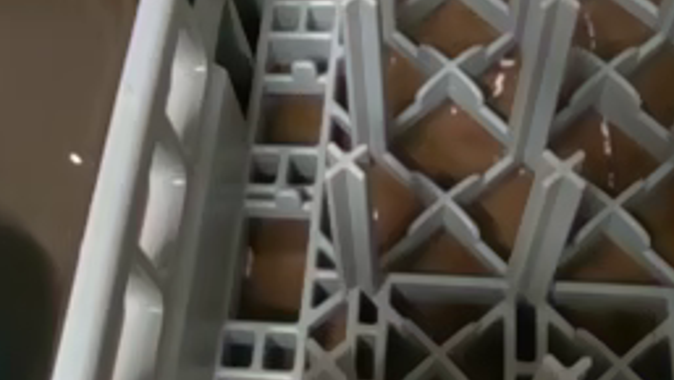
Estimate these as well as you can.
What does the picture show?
A close view of an empty grey plastic rack with a lattice of open compartments, over a shiny brownish surface.

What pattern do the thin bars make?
They cross diagonally, forming X shapes and diamond-shaped openings.

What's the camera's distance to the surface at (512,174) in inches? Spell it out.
twelve inches

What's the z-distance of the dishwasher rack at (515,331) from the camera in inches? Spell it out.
eleven inches

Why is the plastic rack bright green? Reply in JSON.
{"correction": "The plastic rack is not bright green; it is light grey."}

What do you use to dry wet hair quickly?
A hair dryer

